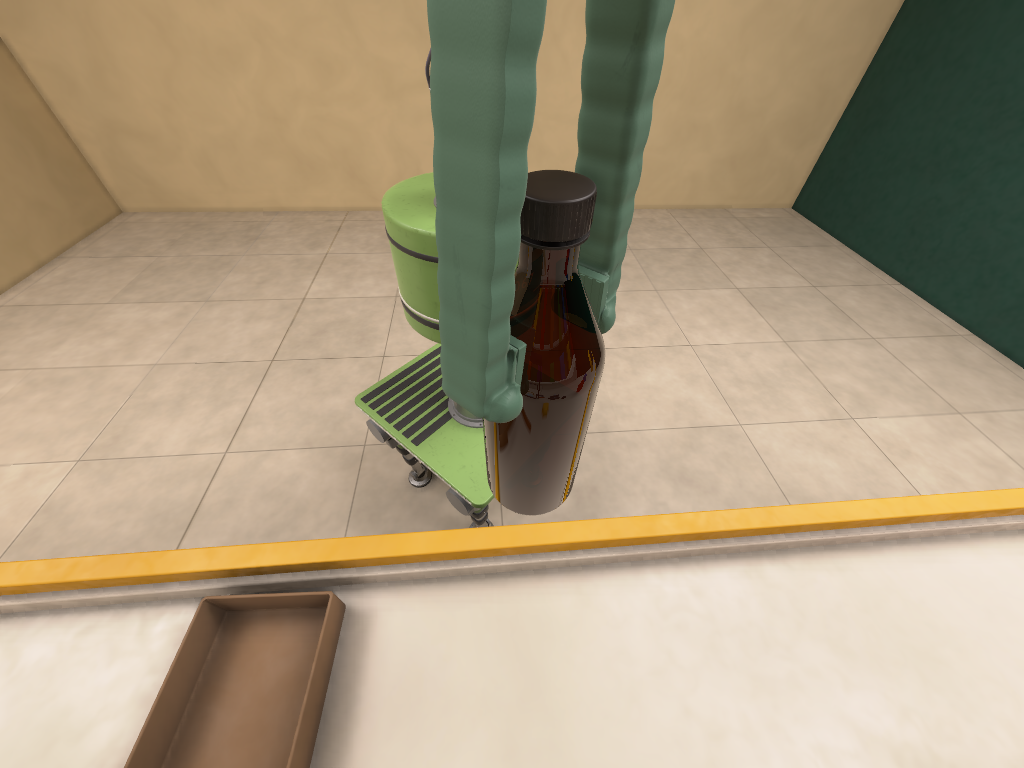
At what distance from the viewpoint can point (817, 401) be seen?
2.001 meters

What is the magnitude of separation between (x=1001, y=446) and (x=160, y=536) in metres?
3.702

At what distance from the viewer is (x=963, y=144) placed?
96.70 inches

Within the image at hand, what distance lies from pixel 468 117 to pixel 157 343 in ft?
9.434

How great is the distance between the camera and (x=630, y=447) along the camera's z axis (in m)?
1.766

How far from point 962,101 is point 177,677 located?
439.3 centimetres

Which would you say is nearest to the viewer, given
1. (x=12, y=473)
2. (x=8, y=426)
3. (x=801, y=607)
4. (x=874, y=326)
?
(x=801, y=607)

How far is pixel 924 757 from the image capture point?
0.406 metres

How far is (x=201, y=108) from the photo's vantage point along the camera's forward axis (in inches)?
112.19

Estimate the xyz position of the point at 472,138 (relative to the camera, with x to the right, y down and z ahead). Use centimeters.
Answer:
(-1.1, -7.1, 10.9)

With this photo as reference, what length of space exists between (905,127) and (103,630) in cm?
462.6

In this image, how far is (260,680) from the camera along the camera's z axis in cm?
43.1

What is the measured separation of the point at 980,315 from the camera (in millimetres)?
2409

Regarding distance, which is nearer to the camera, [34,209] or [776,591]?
[776,591]

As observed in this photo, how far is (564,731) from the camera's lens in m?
0.412

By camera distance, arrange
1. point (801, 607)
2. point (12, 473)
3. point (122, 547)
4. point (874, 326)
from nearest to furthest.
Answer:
point (801, 607)
point (122, 547)
point (12, 473)
point (874, 326)

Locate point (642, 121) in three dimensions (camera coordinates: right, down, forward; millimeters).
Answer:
(54, -109, 159)

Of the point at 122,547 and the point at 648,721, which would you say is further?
the point at 122,547

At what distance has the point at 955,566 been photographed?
0.544m

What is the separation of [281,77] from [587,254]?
3.749 m

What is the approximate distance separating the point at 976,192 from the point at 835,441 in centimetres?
210.7

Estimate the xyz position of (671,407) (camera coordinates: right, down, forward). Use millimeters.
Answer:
(813, 120, 1943)

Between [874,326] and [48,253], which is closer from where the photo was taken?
[874,326]
